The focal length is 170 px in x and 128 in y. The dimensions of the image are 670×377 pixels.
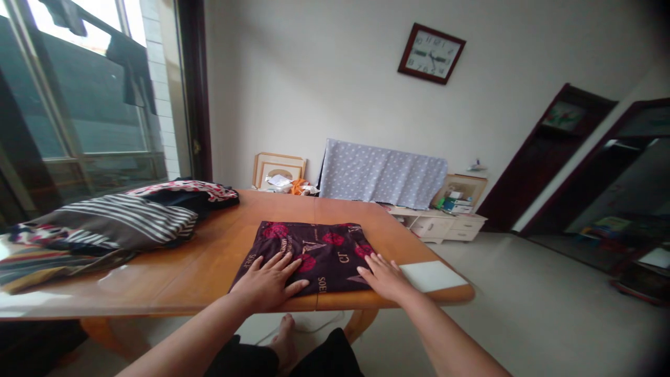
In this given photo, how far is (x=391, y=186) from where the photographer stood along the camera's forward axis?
1.766 meters

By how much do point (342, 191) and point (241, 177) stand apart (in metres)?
1.086

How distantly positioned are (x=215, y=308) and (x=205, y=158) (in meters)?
1.602

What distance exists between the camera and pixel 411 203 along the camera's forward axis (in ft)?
6.297

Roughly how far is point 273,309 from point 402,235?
56.2 centimetres

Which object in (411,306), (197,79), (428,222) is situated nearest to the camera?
(411,306)

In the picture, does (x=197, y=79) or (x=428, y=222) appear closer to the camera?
(x=197, y=79)

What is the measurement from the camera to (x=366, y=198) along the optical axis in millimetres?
1756

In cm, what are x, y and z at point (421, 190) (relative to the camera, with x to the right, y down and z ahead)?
(94.5, -5.0, 185.9)

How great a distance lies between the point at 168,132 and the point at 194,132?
0.229 metres

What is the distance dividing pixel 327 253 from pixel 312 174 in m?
1.408

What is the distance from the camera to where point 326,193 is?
166.8cm

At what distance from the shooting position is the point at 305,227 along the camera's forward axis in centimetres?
62.5

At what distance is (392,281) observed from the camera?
361mm

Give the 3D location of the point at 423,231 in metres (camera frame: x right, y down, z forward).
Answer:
(1.016, 0.588, 1.954)

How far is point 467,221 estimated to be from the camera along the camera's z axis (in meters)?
2.024

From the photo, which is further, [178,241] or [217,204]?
[217,204]

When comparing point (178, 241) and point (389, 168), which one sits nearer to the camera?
point (178, 241)

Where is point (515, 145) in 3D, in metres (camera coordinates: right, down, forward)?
(2.178, -0.776, 2.039)

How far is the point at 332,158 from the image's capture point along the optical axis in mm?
1471

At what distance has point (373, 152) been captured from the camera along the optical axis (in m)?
1.557

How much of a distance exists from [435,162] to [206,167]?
2.192m

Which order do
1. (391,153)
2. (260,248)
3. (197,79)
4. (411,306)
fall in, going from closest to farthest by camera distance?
(411,306) → (260,248) → (197,79) → (391,153)
